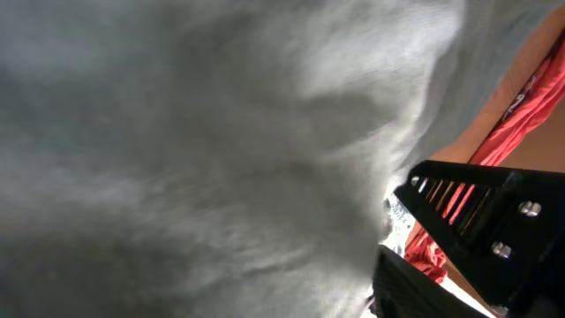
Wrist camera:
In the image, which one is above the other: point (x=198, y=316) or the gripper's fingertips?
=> the gripper's fingertips
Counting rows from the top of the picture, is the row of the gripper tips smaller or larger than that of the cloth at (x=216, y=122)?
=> larger
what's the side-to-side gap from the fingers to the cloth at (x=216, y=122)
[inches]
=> left: 0.6 inches
